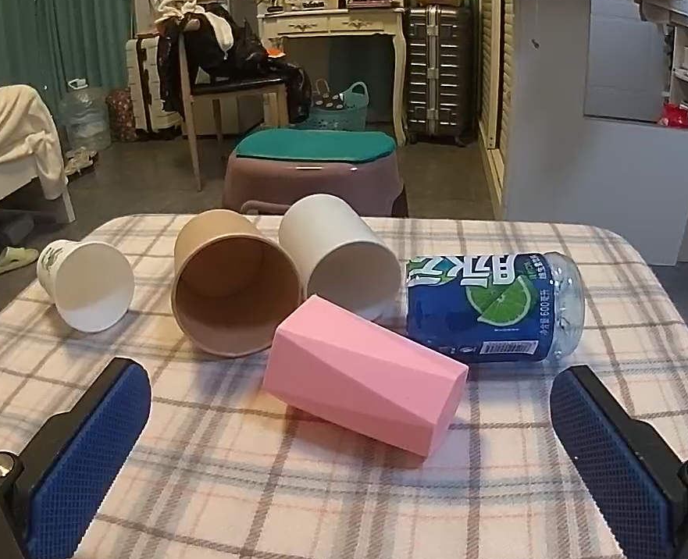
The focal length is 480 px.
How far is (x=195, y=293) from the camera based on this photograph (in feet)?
1.199

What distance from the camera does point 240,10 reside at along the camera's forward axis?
234.6 centimetres

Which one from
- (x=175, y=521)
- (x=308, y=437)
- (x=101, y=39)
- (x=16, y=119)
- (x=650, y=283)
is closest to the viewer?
(x=175, y=521)

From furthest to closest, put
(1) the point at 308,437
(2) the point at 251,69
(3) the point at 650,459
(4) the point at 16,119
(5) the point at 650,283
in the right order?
1. (2) the point at 251,69
2. (4) the point at 16,119
3. (5) the point at 650,283
4. (1) the point at 308,437
5. (3) the point at 650,459

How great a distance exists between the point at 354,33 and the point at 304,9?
0.969ft

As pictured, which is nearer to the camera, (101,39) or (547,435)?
(547,435)

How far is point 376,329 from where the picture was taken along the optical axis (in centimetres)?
25.8

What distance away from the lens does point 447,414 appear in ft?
0.779

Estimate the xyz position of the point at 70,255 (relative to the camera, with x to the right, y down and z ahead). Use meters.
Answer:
(-0.204, -0.013, 0.319)

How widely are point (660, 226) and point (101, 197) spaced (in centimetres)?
220.6

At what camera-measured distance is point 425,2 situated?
2025 mm

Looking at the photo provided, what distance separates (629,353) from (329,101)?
1979 mm

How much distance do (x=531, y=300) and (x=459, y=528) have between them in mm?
136

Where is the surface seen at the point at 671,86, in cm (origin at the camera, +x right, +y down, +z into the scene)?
(213.7, -119.0, 240.4)

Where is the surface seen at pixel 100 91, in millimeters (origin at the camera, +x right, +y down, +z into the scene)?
(-1554, -1144, 2594)

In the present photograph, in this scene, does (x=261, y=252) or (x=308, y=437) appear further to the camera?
(x=261, y=252)

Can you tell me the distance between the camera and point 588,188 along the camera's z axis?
3.963 ft

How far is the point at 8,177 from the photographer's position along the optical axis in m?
1.373

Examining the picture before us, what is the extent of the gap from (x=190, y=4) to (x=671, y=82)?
288.2 cm

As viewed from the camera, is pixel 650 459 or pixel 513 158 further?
pixel 513 158

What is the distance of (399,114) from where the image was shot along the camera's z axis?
2.315 m

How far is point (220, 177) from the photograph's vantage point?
210.2 cm

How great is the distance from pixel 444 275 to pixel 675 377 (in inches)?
7.13
